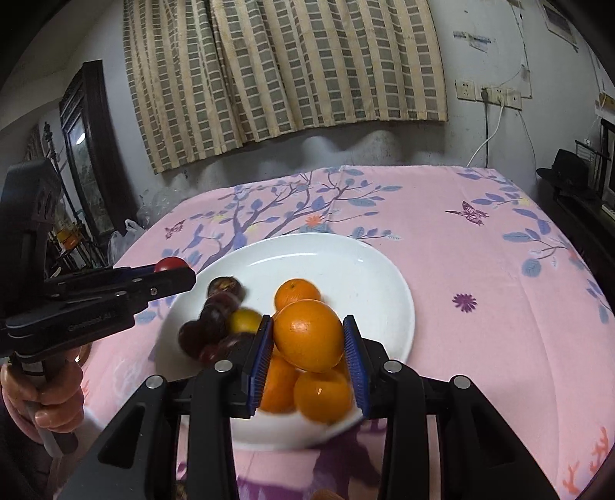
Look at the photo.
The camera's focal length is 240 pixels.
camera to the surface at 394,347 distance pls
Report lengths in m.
0.164 meters.

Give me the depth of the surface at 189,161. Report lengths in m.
0.986 meters.

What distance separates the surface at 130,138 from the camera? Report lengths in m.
1.010 meters.

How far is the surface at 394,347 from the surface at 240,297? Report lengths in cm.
18.0 centimeters.

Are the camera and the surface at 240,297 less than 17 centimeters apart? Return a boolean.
False

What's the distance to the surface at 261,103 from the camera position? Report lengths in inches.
27.9 inches.

